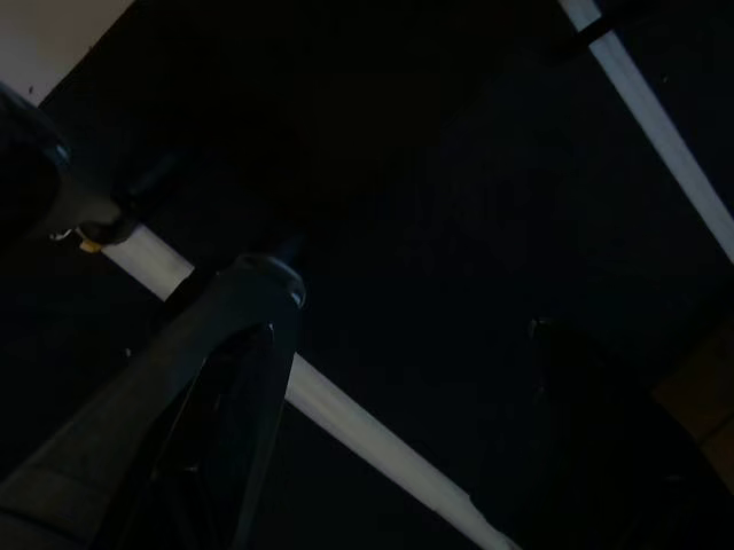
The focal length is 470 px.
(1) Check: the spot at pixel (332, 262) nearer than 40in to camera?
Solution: yep
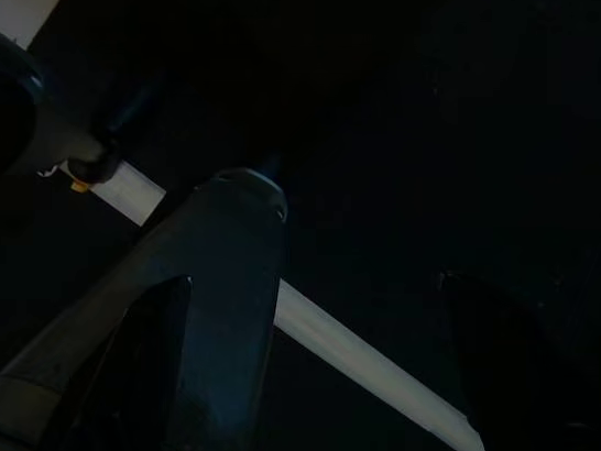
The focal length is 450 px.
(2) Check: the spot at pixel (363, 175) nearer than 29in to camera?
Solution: yep
